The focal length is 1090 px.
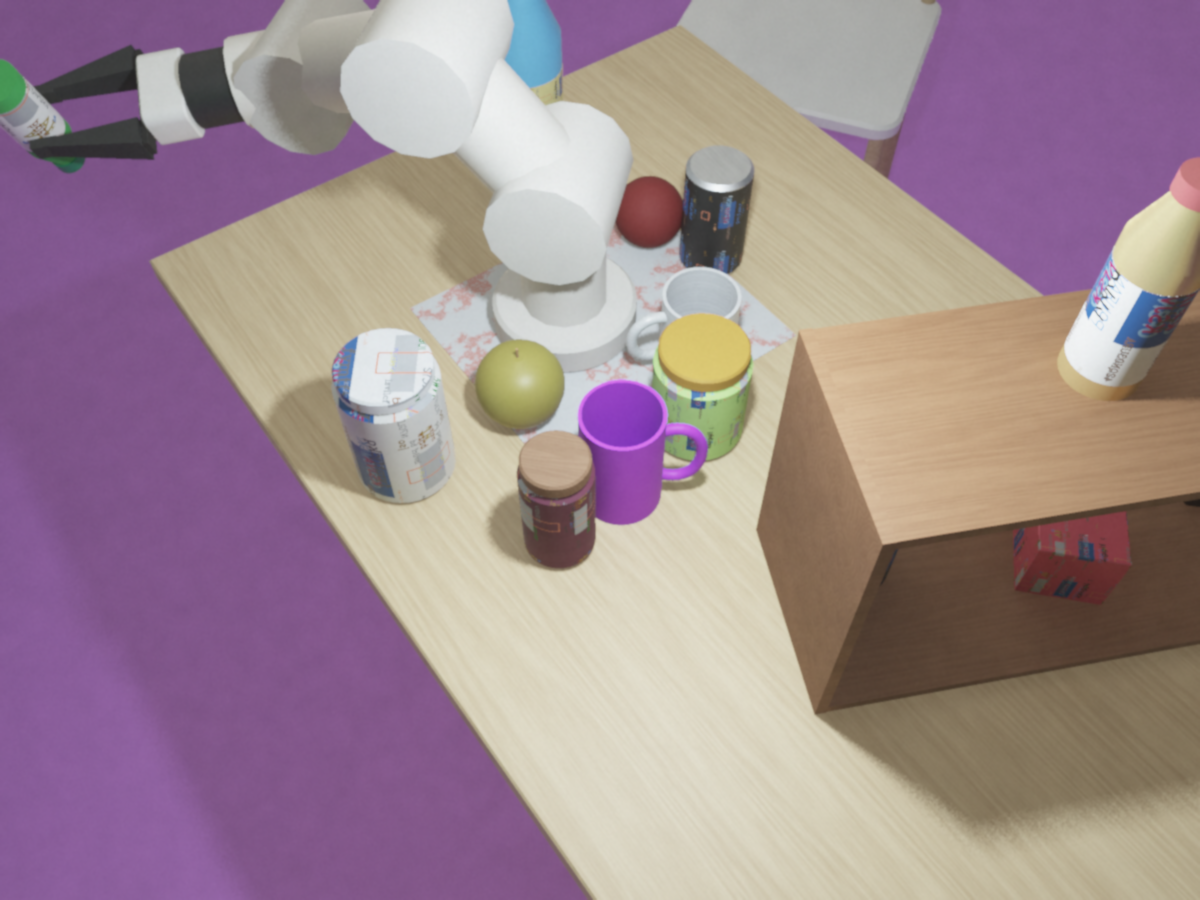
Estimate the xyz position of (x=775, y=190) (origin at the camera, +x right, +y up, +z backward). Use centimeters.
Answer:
(19.4, 28.7, -120.7)

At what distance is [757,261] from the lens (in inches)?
44.98

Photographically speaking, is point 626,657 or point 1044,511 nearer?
point 1044,511

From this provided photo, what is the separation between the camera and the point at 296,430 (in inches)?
39.94

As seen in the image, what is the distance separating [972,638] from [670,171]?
621 mm

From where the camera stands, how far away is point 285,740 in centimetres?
167.2

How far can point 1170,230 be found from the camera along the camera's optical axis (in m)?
0.605

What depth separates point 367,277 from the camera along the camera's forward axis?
3.708 feet

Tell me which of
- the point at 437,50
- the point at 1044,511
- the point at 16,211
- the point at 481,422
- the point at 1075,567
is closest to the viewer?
the point at 1044,511

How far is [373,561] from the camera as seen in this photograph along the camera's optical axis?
932 mm

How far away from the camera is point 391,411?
0.862 meters

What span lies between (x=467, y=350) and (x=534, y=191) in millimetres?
228

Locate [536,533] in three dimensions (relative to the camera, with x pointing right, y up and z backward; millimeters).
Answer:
(-51, -68, -885)

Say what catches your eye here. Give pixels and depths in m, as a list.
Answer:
- ball [649, 212]: 1.096 m
- jar [704, 381]: 0.901 m

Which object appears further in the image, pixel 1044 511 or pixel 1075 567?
pixel 1075 567

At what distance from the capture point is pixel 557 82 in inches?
42.91

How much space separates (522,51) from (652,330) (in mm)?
293

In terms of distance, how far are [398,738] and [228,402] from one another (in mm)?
764
